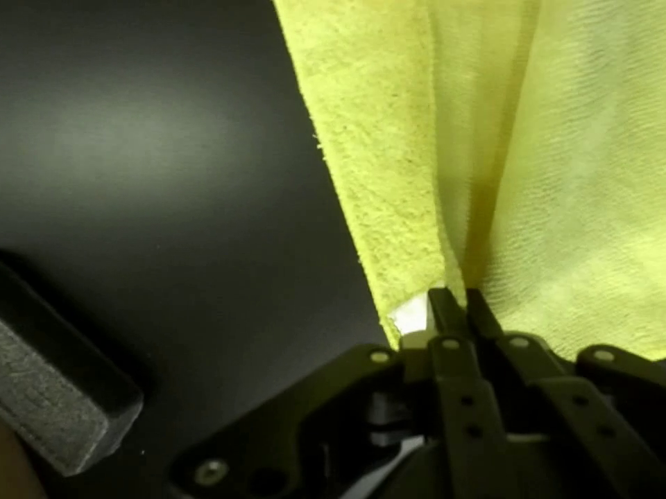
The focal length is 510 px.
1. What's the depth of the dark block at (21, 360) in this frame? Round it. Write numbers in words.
twenty-seven centimetres
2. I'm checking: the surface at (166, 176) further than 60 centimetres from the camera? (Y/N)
N
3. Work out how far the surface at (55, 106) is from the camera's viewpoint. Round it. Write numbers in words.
twenty-seven centimetres
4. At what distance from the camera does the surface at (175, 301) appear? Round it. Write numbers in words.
twenty-seven centimetres
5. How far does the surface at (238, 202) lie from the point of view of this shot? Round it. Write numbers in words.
twenty-five centimetres
